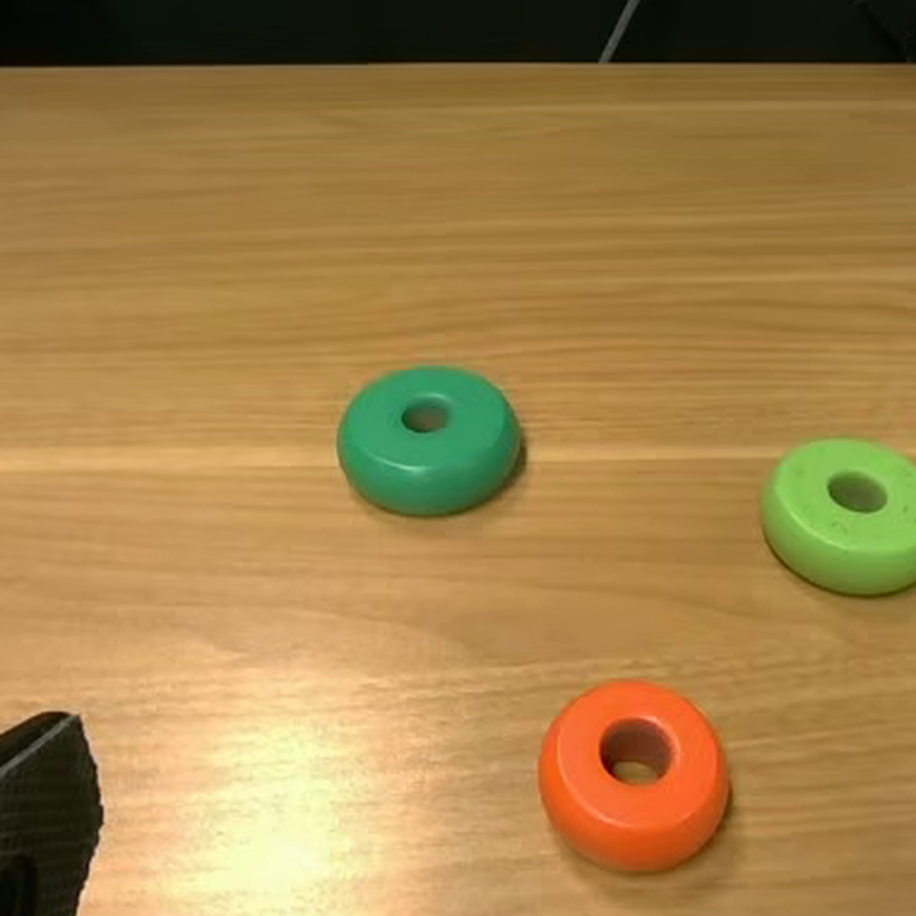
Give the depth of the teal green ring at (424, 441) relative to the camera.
29.0 cm.
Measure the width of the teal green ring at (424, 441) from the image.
5.7 cm.
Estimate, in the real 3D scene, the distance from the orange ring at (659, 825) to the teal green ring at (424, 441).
13.6 cm.
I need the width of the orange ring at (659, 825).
4.2 cm.
